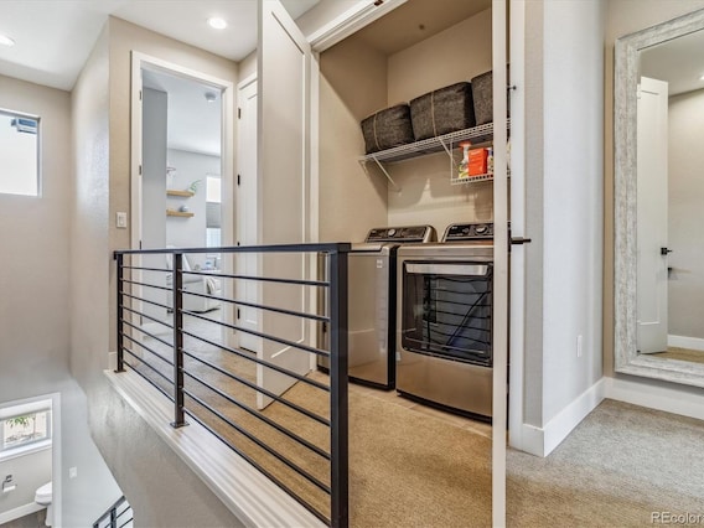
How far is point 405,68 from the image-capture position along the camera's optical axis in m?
3.11

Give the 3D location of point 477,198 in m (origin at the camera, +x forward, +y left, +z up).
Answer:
(2.67, -0.88, 0.46)

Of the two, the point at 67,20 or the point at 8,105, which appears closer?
the point at 67,20

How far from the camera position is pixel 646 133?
7.59ft

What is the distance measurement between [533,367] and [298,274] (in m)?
1.47

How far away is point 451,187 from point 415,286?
94 centimetres

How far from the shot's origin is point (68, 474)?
4.49m

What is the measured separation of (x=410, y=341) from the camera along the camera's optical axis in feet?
7.45

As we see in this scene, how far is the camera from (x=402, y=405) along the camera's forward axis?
2207mm

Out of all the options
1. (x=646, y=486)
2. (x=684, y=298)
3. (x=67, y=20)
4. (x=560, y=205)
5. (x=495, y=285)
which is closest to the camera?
(x=495, y=285)

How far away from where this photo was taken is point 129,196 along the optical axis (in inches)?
109

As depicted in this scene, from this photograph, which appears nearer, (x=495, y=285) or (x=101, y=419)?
(x=495, y=285)

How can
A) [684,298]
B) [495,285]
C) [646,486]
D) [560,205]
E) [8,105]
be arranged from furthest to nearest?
[8,105] → [684,298] → [560,205] → [646,486] → [495,285]

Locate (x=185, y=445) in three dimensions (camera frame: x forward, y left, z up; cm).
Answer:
(159, 73, -79)

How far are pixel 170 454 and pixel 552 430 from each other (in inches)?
70.0

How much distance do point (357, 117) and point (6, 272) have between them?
12.7ft

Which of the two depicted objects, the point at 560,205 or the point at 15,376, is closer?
the point at 560,205

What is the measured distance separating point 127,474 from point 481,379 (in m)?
2.24

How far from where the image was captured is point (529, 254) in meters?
1.72

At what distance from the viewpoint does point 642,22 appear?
2.30 m

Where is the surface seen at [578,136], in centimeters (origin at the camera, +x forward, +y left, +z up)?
(202, -119, 67)

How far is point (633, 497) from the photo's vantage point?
141 cm

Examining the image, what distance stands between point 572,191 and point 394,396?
1.53 m
